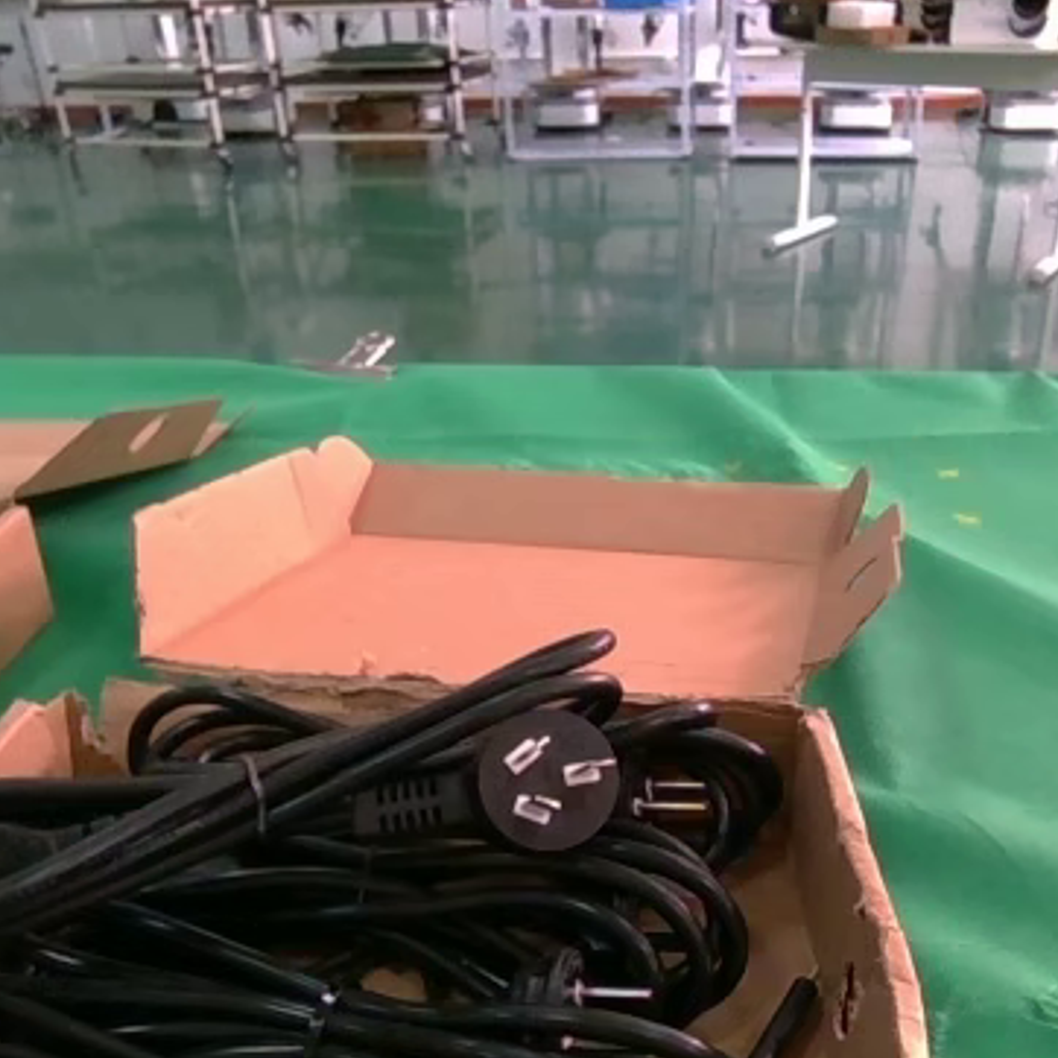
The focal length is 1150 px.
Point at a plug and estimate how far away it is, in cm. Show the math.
Location: (547, 767)
Opposite edges: (477, 780), (618, 780)
Span in pixels = 618 - 477 = 141 px
Physical span: about 3.7 cm
Depth = focal length * physical span / span in pixels = 1150 * 3.7 / 141 = 30.2 cm
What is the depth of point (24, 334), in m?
2.90
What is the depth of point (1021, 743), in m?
0.41
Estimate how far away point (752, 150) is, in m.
4.30
